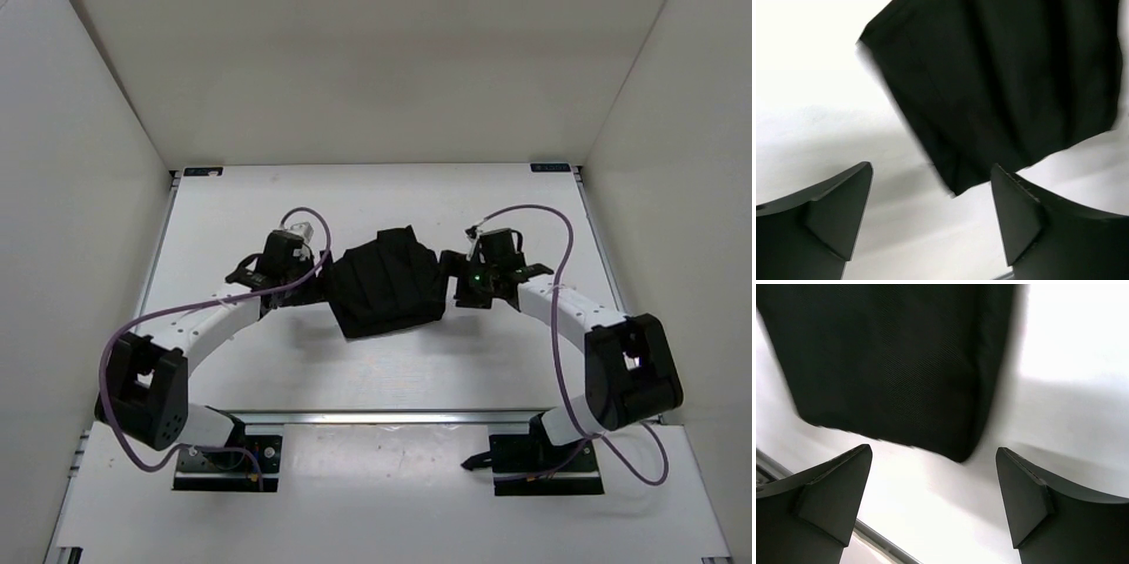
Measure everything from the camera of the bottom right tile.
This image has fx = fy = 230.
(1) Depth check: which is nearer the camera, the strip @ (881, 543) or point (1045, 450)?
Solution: point (1045, 450)
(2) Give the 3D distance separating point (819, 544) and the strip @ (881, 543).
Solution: 29.1 cm
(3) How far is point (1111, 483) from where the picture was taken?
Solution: 16.2 cm
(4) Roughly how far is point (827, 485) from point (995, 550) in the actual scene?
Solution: 19.7 cm
